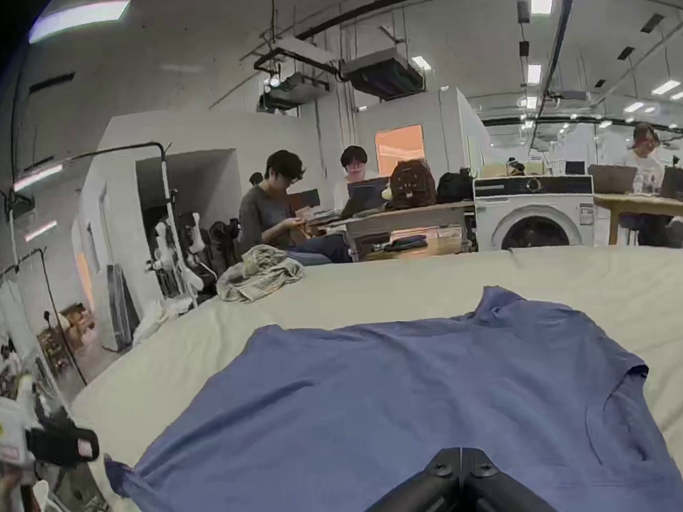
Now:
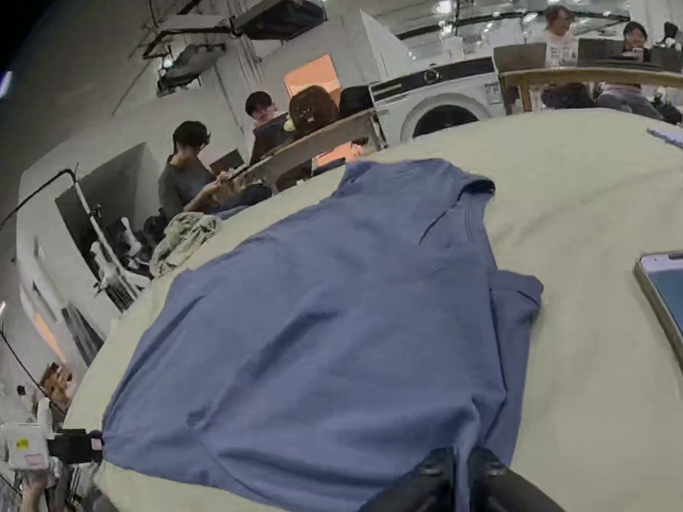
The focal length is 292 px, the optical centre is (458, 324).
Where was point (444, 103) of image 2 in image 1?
[539, 215]
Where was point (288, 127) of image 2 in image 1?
[386, 195]
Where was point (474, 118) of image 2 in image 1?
[566, 238]
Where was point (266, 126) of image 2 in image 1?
[361, 185]
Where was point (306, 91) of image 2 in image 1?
[410, 165]
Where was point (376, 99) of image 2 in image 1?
[477, 194]
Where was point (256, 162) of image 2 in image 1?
[346, 218]
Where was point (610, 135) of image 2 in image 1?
out of view
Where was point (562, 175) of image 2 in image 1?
out of view
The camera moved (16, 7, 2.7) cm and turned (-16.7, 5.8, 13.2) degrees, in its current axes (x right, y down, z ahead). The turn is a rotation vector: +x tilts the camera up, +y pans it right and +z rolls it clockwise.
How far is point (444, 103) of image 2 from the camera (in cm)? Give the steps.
Same point in image 1: (539, 215)
Lens distortion: too large to triangulate
Depth by eye: about 108.8 cm
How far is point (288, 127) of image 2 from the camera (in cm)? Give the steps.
Same point in image 1: (386, 195)
Lens distortion: too large to triangulate
Depth by eye: about 109.1 cm
